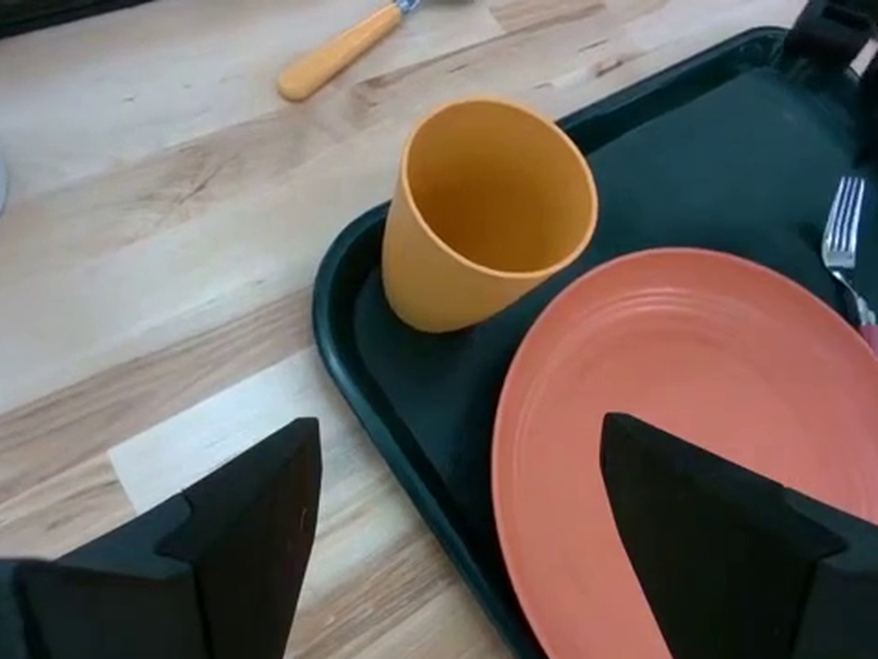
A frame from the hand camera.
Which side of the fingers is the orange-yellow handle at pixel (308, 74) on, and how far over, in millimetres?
left by 67 mm
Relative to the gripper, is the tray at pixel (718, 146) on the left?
no
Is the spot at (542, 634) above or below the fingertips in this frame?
below
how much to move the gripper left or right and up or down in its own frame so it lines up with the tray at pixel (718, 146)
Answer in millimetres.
right by 208 mm, up by 40 mm
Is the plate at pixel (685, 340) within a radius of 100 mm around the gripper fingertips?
no
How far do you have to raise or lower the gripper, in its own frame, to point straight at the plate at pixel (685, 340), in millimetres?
down by 60 mm
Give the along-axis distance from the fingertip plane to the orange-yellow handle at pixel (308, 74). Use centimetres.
28.0 cm
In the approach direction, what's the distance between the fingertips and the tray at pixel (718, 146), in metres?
0.341 m
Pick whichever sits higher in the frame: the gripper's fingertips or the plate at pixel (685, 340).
the plate at pixel (685, 340)
